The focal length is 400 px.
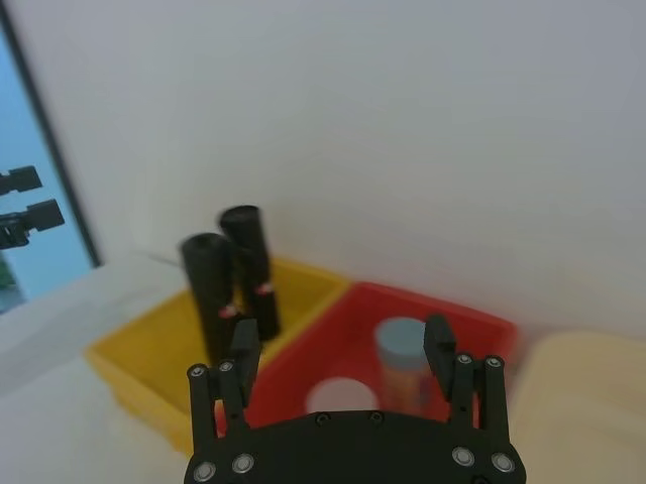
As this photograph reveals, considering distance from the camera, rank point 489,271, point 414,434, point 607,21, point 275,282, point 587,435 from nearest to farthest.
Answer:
point 414,434
point 607,21
point 587,435
point 489,271
point 275,282

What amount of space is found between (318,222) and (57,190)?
2.115 feet

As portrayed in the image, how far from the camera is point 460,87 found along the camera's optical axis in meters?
0.33

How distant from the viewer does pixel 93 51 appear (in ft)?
1.91

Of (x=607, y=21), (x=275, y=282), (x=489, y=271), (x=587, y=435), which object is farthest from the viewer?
(x=275, y=282)

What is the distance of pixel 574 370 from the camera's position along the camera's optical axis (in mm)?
333

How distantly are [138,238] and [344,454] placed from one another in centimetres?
72.2

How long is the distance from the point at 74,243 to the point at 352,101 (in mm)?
740

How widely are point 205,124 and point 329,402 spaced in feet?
1.28

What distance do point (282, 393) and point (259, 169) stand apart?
0.27 metres

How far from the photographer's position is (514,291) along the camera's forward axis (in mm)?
379

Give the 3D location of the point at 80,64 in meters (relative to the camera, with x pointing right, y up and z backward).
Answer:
(-0.382, 0.278, -0.613)

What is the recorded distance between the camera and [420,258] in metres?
0.42

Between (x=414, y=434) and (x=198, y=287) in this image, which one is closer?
(x=414, y=434)

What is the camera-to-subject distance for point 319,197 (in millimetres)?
464

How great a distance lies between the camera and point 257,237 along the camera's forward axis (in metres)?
0.43

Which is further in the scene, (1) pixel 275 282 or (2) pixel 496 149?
(1) pixel 275 282

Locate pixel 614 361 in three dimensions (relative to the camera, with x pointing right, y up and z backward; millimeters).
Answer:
(234, -97, -317)

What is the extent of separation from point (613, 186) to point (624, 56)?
3.56 inches

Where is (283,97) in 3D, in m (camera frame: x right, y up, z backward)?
(-0.046, 0.159, -0.435)

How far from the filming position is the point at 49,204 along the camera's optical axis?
0.26m

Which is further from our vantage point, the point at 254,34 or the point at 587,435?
the point at 254,34

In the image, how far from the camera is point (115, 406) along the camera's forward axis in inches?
16.12
